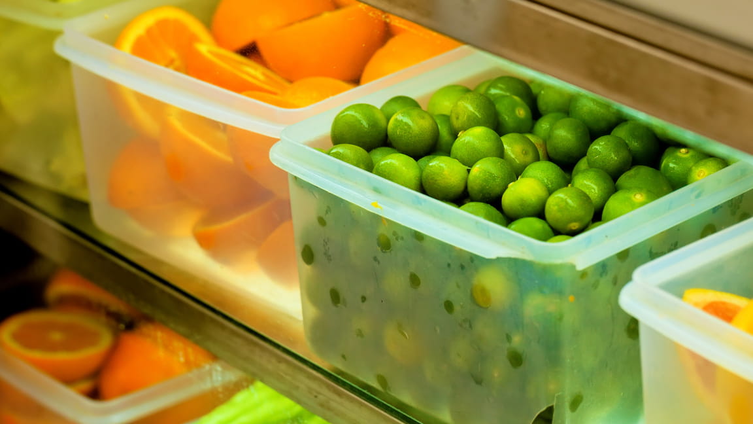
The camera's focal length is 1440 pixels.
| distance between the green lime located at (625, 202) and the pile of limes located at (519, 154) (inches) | 3.0 |
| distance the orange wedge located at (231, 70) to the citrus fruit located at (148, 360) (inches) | 13.4 |
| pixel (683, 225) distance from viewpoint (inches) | 27.6 |
